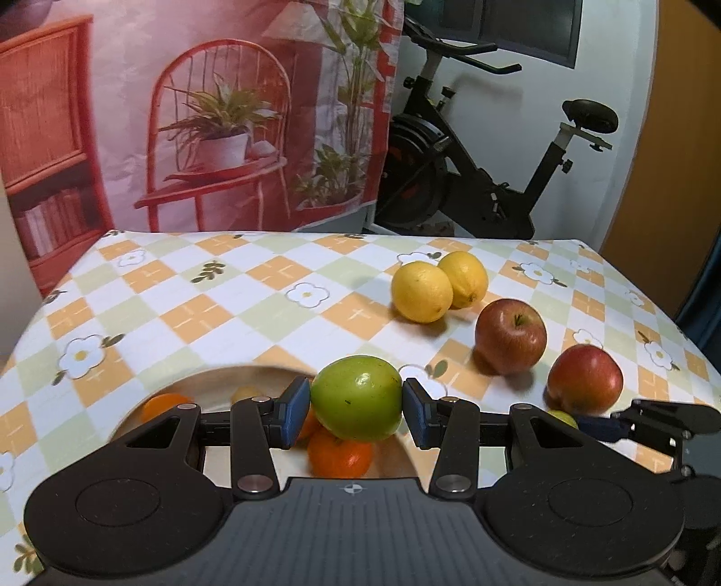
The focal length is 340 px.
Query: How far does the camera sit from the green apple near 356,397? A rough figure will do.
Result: 0.14 m
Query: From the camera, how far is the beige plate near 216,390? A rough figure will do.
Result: 0.22 m
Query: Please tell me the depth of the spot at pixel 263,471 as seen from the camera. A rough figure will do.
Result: 0.07 m
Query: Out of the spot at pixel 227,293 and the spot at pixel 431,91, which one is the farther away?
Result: the spot at pixel 431,91
